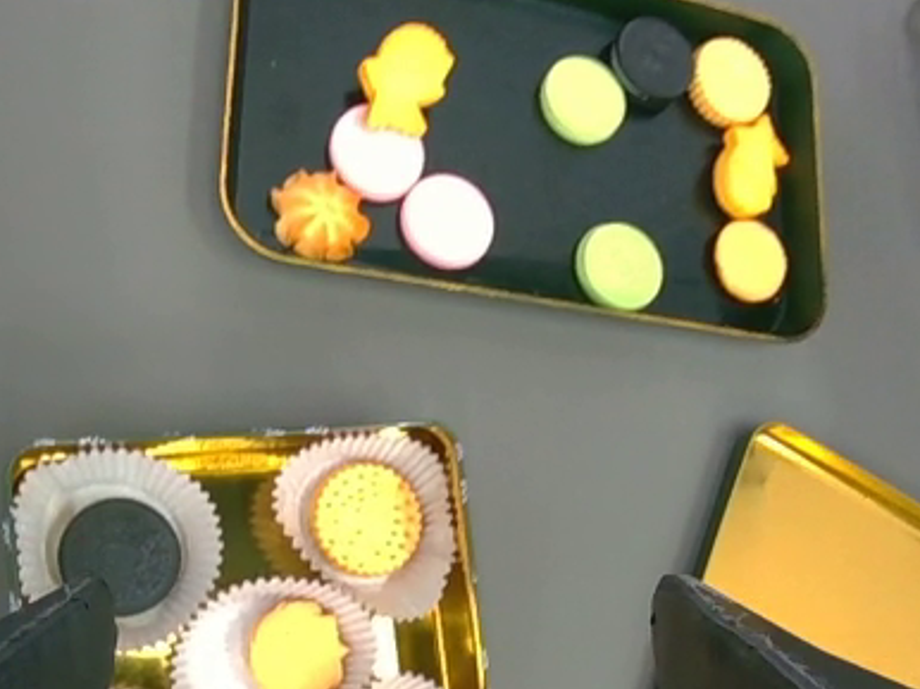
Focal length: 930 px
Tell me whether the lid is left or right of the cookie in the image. right
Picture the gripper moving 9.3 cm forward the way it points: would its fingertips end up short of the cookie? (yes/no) yes
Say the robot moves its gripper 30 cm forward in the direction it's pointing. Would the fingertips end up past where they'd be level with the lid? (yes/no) yes
